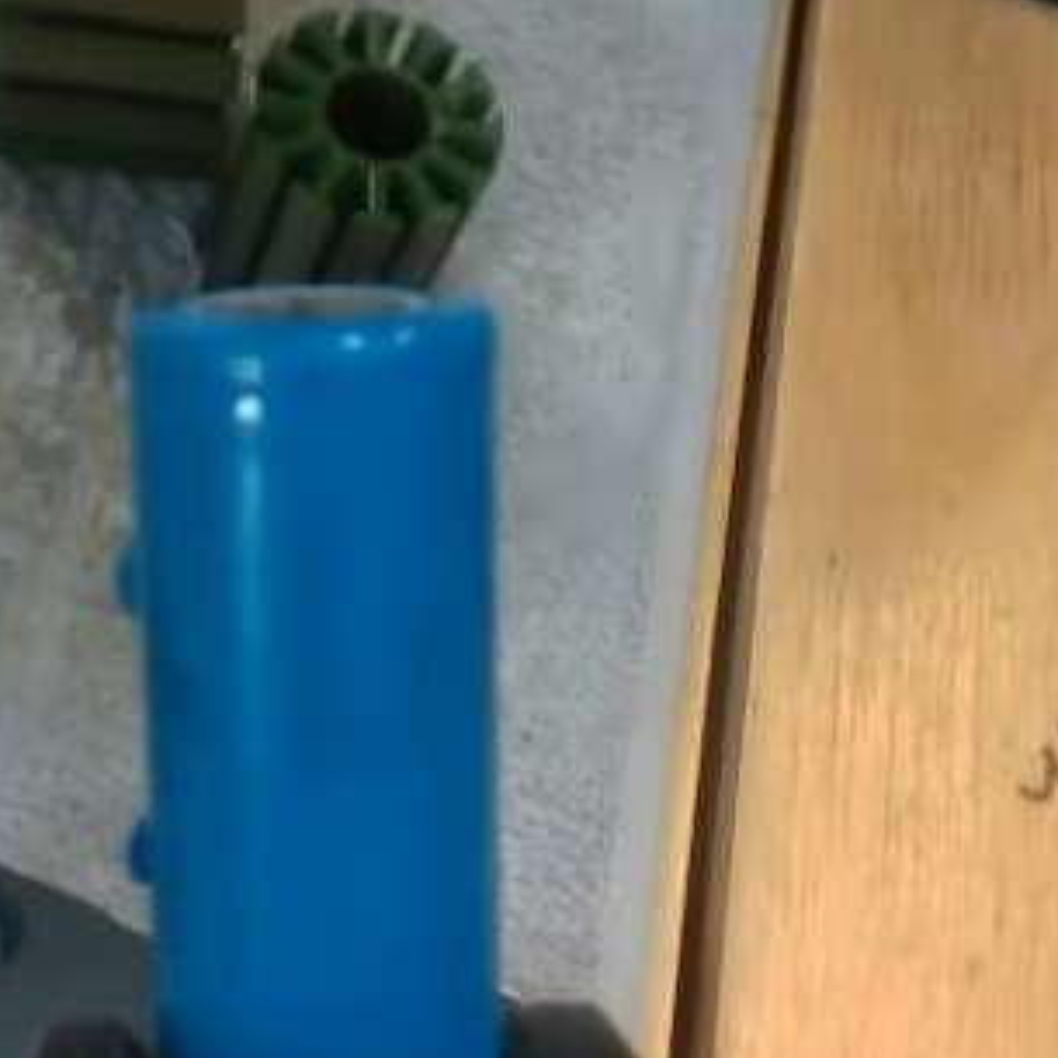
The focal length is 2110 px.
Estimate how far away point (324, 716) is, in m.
0.085
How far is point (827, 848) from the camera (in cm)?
32.9
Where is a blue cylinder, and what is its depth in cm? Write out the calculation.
Pixel: (313, 424)
Edges: (155, 808), (495, 805)
Size in pixels = sqrt((495 - 155)^2 + (808 - 805)^2) = 340 px
Actual size: about 1.4 cm
Distance = focal length * actual size / size in pixels = 2110 * 1.4 / 340 = 8.7 cm
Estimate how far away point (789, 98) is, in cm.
40.0
